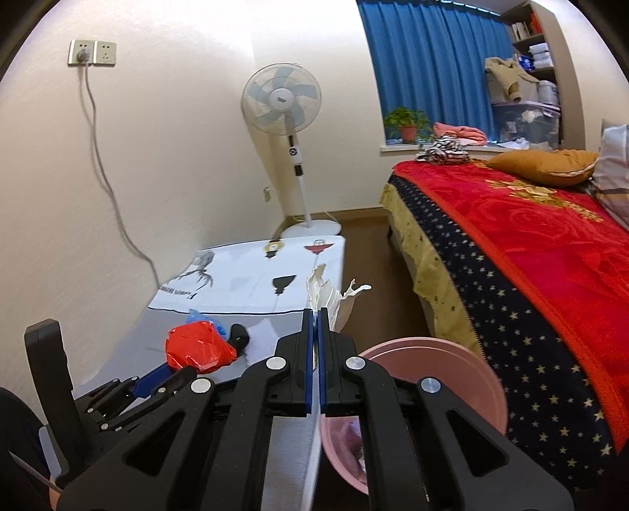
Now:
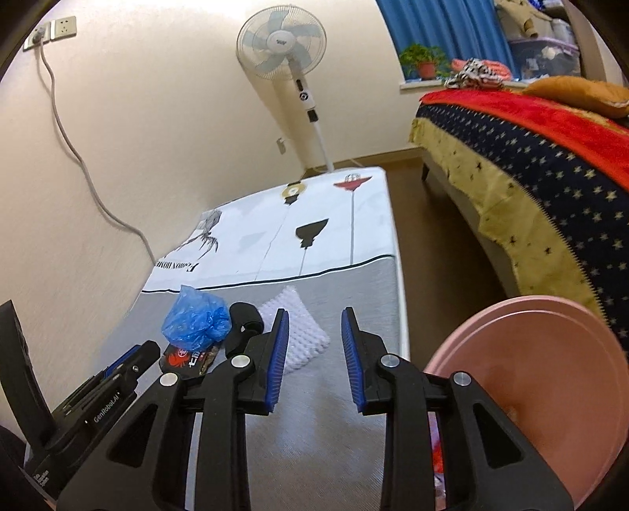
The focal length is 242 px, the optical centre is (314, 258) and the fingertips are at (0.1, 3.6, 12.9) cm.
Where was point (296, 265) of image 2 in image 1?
[271, 305]
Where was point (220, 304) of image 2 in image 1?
[219, 325]
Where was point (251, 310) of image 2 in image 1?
[242, 329]
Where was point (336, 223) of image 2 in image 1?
[302, 279]
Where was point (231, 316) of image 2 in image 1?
[230, 331]
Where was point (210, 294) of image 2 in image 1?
[211, 317]
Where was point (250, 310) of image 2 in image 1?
[242, 329]
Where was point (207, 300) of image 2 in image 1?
[209, 321]
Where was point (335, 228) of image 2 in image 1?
[300, 283]
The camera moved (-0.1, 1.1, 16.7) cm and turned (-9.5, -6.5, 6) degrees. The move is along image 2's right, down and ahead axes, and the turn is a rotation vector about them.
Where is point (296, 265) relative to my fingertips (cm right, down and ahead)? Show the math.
In image 1: (271, 305)
Lens distortion: small
Without the rotation = (271, 305) rotated by (9.5, 6.5, -6) degrees = (302, 267)
Shift in x = 302 − 296 = 6 px, too small to triangulate
Estimated depth ≈ 32.3 cm
Right of the camera = (x − centre x) × depth / focal length = (296 − 314) × 32.3 / 242 = -2.4 cm
Down from the camera = (y − centre y) × depth / focal length = (265 − 258) × 32.3 / 242 = 0.9 cm
Offset = (right, down, depth) − fingertips = (-2.4, 0.9, 32.3) − (0.1, 3.6, 12.9) = (-2.5, -2.7, 19.4) cm
Would closing now pinch that exact spot? no
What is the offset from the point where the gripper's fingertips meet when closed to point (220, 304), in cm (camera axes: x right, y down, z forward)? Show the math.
In image 1: (219, 325)
Lens distortion: too large to triangulate
Estimated depth ≈ 28.3 cm
Right of the camera ≈ -11.6 cm
Down from the camera ≈ 5.7 cm
Offset = (right, down, depth) − fingertips = (-11.6, 5.7, 28.3) − (0.1, 3.6, 12.9) = (-11.7, 2.1, 15.4) cm
Would closing now pinch that exact spot? no
